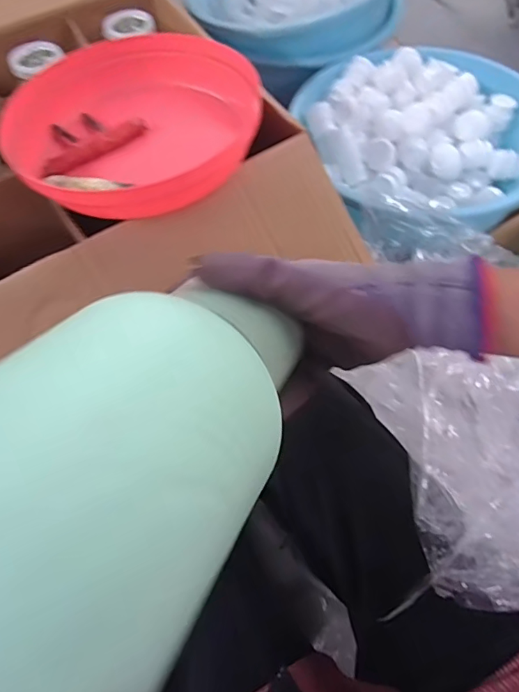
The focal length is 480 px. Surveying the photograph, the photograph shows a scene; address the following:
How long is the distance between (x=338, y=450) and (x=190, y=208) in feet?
0.809

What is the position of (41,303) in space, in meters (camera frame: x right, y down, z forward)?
(-0.179, -0.035, 0.404)

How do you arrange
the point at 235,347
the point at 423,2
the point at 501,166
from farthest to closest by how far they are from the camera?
the point at 423,2 > the point at 501,166 > the point at 235,347

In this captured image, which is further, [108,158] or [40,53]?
[40,53]

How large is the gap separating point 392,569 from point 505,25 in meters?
1.661

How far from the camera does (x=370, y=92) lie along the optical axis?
2.309 ft

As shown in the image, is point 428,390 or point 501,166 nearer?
point 428,390

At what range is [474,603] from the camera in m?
0.335

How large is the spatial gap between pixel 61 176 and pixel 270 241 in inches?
7.77

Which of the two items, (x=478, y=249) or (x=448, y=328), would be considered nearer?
(x=448, y=328)

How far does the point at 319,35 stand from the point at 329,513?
753 mm

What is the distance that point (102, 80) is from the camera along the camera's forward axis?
0.487 metres

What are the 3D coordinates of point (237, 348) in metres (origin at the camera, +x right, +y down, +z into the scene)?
(-0.010, 0.001, 0.233)

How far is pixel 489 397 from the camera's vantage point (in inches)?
16.28

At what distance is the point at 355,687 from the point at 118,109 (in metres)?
0.565

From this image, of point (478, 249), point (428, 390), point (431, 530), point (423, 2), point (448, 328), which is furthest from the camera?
point (423, 2)

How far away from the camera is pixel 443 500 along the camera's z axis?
1.227 feet

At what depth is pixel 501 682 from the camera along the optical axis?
348 mm

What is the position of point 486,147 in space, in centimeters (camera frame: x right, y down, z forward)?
(33.5, -29.2, 69.3)

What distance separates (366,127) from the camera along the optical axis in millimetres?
706

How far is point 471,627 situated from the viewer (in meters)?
0.430

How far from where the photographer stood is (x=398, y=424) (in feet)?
1.554

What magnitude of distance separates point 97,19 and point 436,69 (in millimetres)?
469
